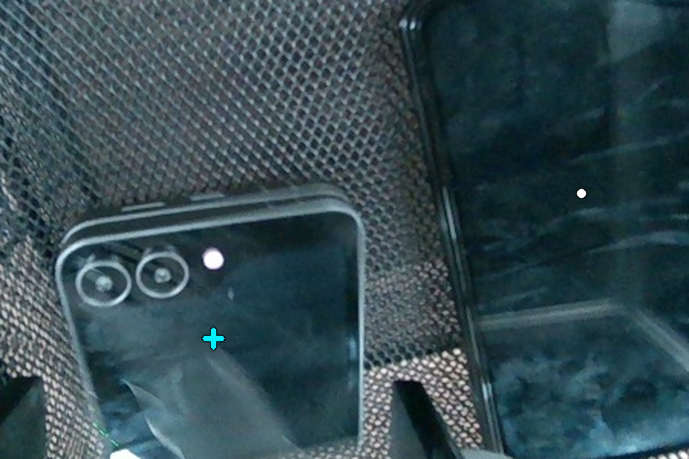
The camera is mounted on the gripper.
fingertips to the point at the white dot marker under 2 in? no
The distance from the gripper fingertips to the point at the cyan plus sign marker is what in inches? about 0.7 in
